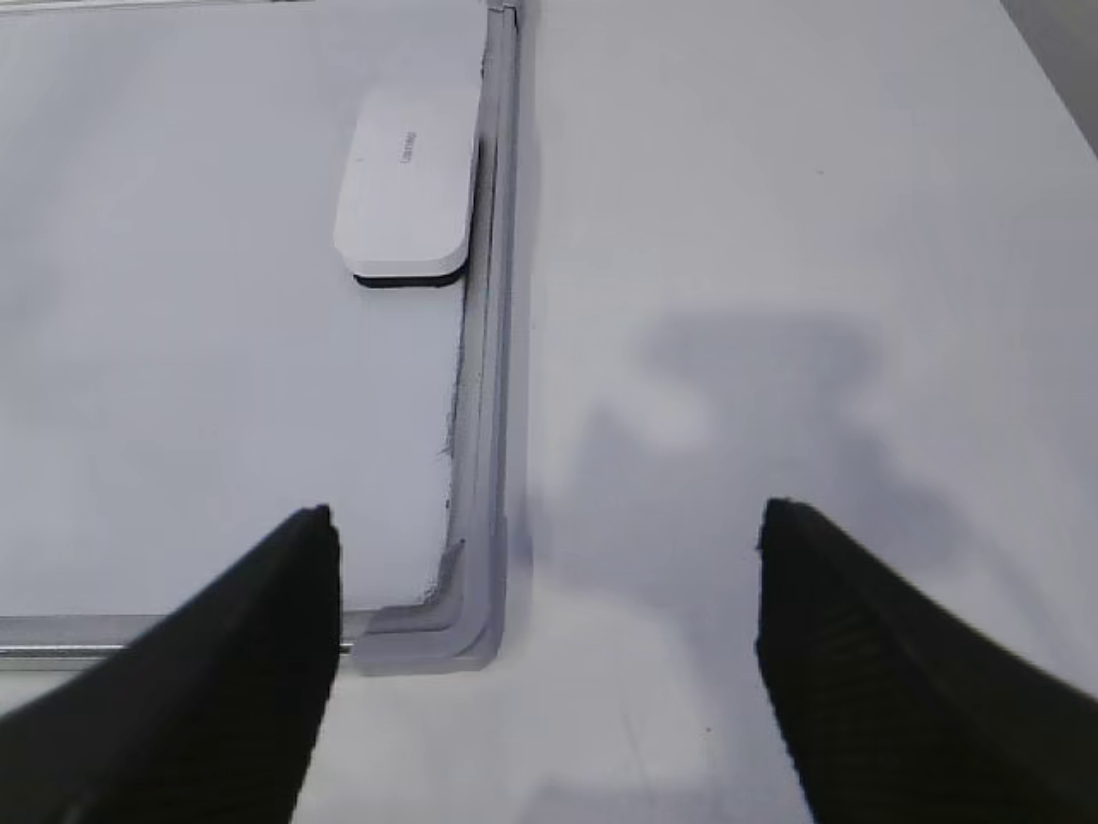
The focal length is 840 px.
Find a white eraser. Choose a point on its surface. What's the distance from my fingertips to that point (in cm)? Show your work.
Where the fingertips would meet: at (544, 556), depth ≈ 12.1 cm
White eraser: at (405, 198), depth ≈ 39.7 cm
Forward = object depth − fingertip depth = 39.7 − 12.1 = 27.6 cm
Right of the fingertips ≈ -6.8 cm
Down from the fingertips ≈ -11.1 cm
Distance = √(forward² + right² + down²) = √(27.6² + (-6.8)² + (-11.1)²) = 30.5 cm
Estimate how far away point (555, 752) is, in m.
0.287
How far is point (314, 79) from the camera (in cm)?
50.4
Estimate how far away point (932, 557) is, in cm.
32.1
